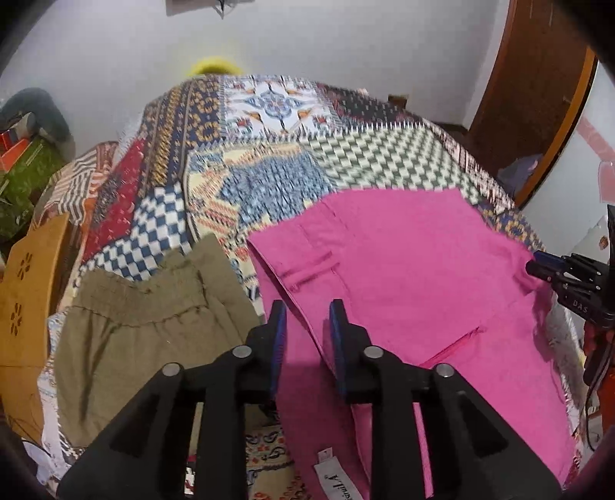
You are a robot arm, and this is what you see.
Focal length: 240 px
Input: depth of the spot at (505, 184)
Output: 119.1 centimeters
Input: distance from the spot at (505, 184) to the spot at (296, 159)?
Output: 170.0 centimeters
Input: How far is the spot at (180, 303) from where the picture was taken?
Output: 18.8 centimeters
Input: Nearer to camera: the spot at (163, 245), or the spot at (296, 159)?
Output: The spot at (163, 245)
